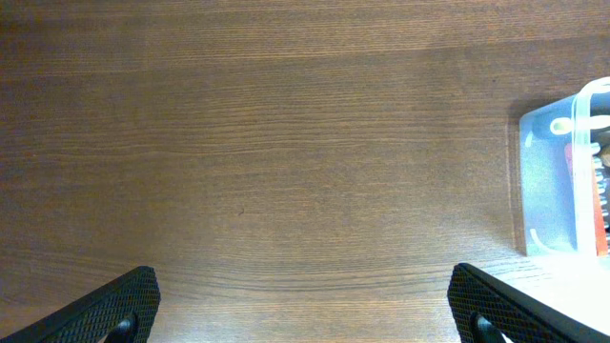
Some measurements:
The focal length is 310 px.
Measured sideways from the fingers, the position of the container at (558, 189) is 10.8 inches to the right.
Projected onto the approach axis, the distance from the fingertips to the container comes to 8.7 inches.
